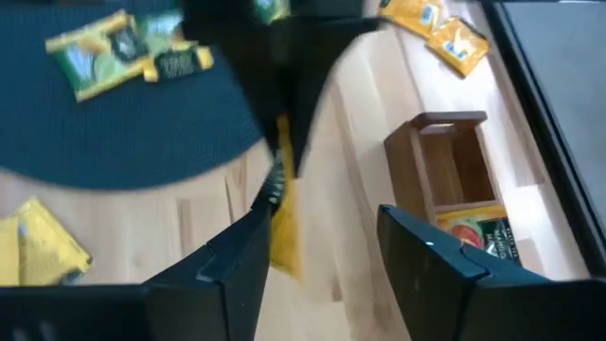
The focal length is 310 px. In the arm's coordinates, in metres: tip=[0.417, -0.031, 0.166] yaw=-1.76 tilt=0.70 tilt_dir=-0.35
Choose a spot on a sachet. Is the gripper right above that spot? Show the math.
Sachet: at (282, 223)
Where the gripper would land: (285, 253)
Offset right in the image: about -0.016 m
Offset up in the image: about 0.001 m
Image right, in the arm's axes = (cos(yaw), sin(yaw)) = (cos(-1.76), sin(-1.76)) = (-0.188, -0.982)
Image up, in the arm's axes = (-sin(yaw), cos(yaw)) = (0.982, -0.188)
Move = offset right * image right + offset up * image up = -0.016 * (-0.188, -0.982) + 0.001 * (0.982, -0.188) = (0.004, 0.016) m
New position = tip + move = (0.417, -0.031) + (0.004, 0.016) = (0.421, -0.015) m
Length of the move = sqrt(0.004^2 + 0.016^2) = 0.016 m
Lined up (within 0.02 m)? 0.016 < 0.02, so yes
